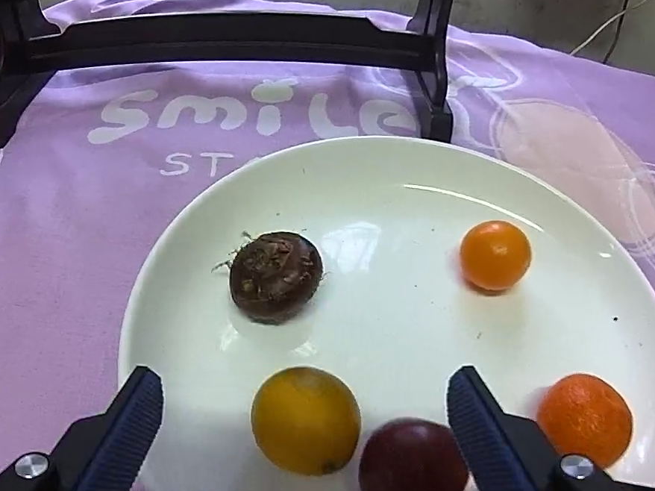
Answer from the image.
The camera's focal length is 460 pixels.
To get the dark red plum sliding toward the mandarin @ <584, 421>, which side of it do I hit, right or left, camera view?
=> left
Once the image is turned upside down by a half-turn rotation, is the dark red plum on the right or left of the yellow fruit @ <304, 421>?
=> left
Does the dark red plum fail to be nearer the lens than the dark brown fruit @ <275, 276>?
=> no
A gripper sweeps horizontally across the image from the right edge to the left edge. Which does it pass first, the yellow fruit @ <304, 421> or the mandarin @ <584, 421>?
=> the mandarin
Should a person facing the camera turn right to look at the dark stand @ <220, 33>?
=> yes
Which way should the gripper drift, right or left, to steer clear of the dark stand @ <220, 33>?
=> right
